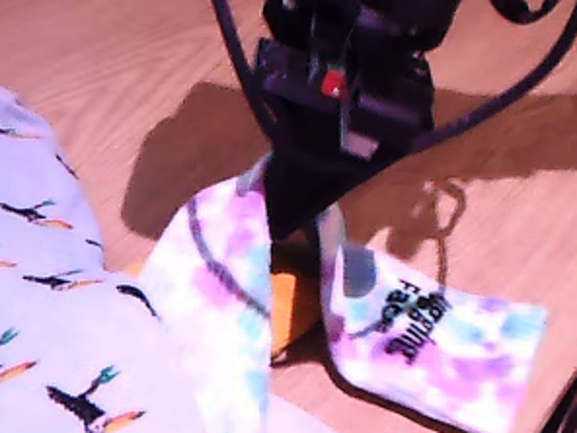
Q1. Camera-to-point (x=377, y=279) range?
A1. 14.3 in.

Q2. Camera-to-point (x=310, y=231) range?
A2. 14.7 in.

Q3. Camera-to-point (x=114, y=297) range?
A3. 11.8 in.

Q4. Camera-to-point (x=205, y=2) range?
A4. 22.5 in.

